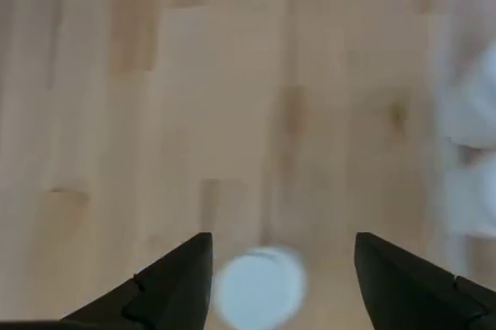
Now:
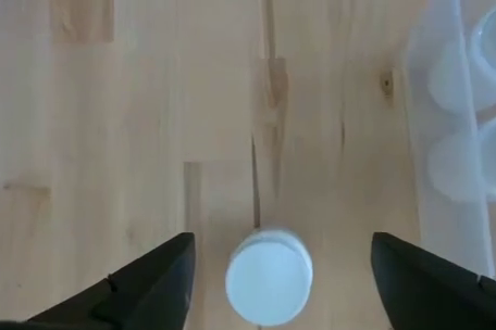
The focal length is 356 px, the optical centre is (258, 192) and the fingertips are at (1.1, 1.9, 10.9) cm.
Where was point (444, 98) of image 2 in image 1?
[451, 131]
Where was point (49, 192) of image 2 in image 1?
[88, 199]
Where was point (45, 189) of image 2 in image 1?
[85, 195]
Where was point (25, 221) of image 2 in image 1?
[66, 223]
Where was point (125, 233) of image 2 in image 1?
[146, 242]
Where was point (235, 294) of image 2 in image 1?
[228, 304]
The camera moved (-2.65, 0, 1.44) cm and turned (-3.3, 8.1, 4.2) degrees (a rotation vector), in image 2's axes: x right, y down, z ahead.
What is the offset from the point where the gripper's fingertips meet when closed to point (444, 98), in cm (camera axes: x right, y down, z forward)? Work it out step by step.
Match in image 1: (451, 131)
Lens distortion: small
With the camera's turn undone = (451, 131) rotated by (3.3, -8.1, -4.2) degrees = (387, 103)
Disparity in x = 387 - 444 = -57 px
Pixels from centre = 387 - 258 = 129 px
Depth = (focal length * move right - pixels from centre * move ahead) / disparity = (356 * (-2.65) - 129 * 1.44) / (-57) = (-943.4 - 185.76) / (-57) = -1129.16 / (-57) = 19.8 cm
Right of the camera ~ 10.5 cm
Down from the camera ~ -5.3 cm
Offset = (right, down, depth) - fingertips = (10.5, -5.3, 19.8) - (1.1, 1.9, 10.9) = (9.4, -7.2, 8.9) cm
Would closing now pinch that exact spot? no
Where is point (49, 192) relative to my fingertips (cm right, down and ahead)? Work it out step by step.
Match in image 1: (88, 199)
Lens distortion: small
With the camera's turn undone = (88, 199) rotated by (3.3, -8.1, -4.2) degrees = (22, 194)
Disparity in x = 22 - 49 = -27 px
Pixels from centre = 22 - 258 = -236 px
Depth = (focal length * move right - pixels from centre * move ahead) / disparity = (356 * (-2.65) - (-236) * 1.44) / (-27) = (-943.4 - (-339.84)) / (-27) = -603.56 / (-27) = 22.4 cm
Right of the camera = (x - centre x) * depth / focal length = (49 - 258) * 22.4 / 356 = -13.2 cm
Down from the camera = (y - centre y) * depth / focal length = (192 - 192) * 22.4 / 356 = 0.0 cm
Offset = (right, down, depth) - fingertips = (-13.2, 0.0, 22.4) - (1.1, 1.9, 10.9) = (-14.3, -1.9, 11.5) cm
Would closing now pinch that exact spot? no
